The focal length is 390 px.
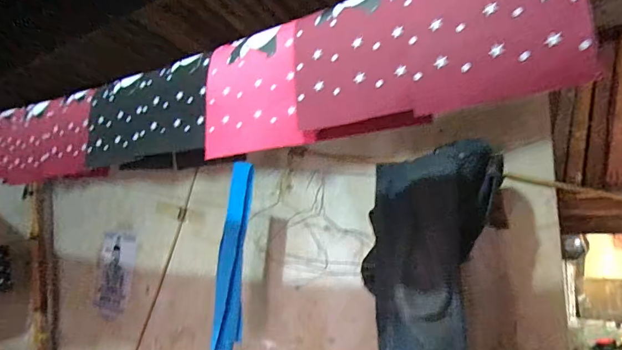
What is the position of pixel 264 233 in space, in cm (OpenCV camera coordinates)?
(-13.1, 16.5, 110.9)

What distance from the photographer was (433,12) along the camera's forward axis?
41.0 cm

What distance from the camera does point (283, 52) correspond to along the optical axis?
1.655 ft

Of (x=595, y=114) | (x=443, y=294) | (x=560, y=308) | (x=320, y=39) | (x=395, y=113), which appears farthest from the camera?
(x=595, y=114)

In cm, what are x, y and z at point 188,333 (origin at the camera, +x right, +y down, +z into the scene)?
(-37.7, 48.6, 120.3)

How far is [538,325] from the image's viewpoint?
0.783m

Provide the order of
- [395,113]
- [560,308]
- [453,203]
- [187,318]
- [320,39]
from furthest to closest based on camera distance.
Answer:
[187,318] > [560,308] > [453,203] > [320,39] > [395,113]

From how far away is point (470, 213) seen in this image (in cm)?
66.3

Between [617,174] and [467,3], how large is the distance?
78.9 centimetres

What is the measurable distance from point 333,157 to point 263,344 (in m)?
0.550

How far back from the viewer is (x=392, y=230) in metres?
0.685

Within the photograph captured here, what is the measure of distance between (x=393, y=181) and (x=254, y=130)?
1.030 ft

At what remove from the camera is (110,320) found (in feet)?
4.625

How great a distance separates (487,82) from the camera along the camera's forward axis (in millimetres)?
384

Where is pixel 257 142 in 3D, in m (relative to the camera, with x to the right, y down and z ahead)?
(-0.068, -0.041, 0.500)

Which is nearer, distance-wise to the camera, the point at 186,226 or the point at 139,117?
the point at 139,117

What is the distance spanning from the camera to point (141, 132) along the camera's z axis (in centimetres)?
62.4

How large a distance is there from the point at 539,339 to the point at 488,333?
0.092 m

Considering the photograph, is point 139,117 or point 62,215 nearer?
point 139,117

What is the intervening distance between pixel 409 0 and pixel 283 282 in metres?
0.822

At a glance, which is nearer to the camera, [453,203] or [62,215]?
[453,203]

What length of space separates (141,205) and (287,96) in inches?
44.92

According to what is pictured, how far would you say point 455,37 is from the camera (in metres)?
0.397
